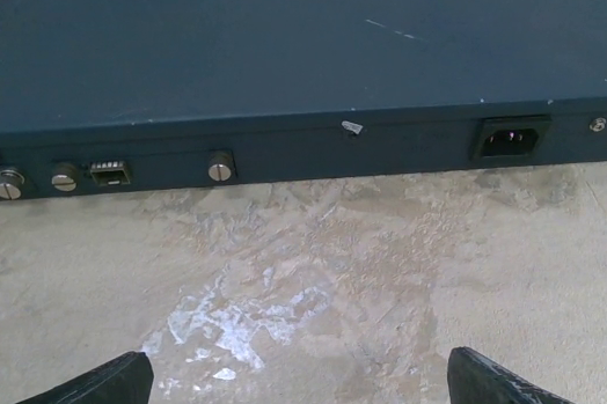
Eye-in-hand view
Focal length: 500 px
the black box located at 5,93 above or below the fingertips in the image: Above
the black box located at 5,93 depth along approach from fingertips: 11.9 centimeters
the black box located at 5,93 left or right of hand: Left
